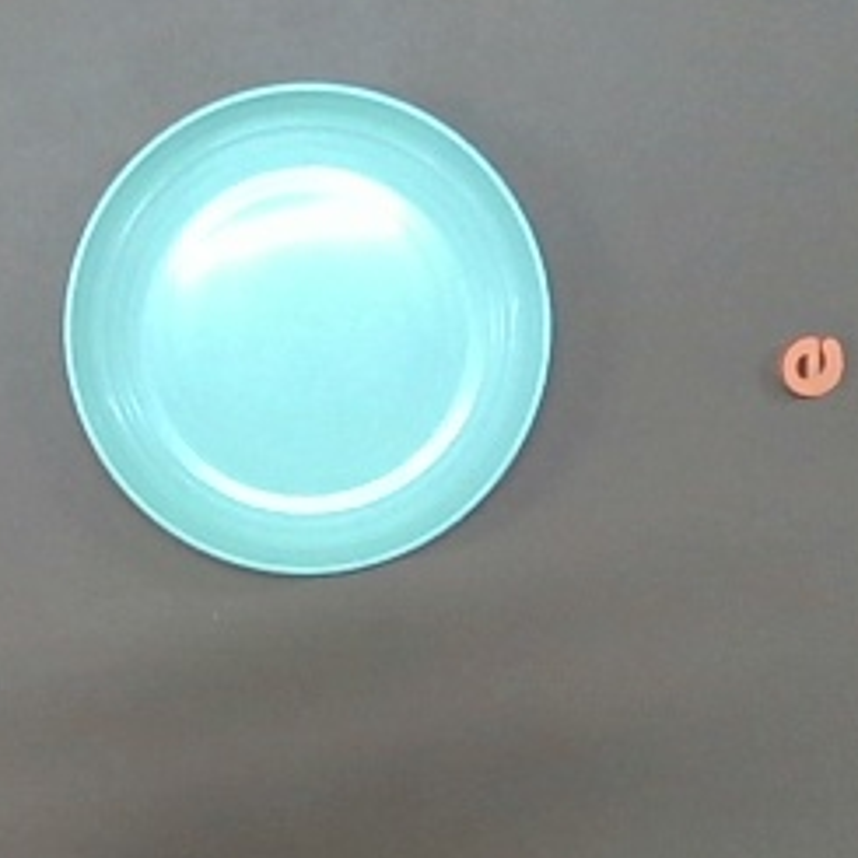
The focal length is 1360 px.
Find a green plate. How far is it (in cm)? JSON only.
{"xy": [302, 292], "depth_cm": 56.6}
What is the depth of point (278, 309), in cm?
56.7
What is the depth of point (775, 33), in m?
0.556
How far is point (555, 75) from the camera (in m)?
0.559
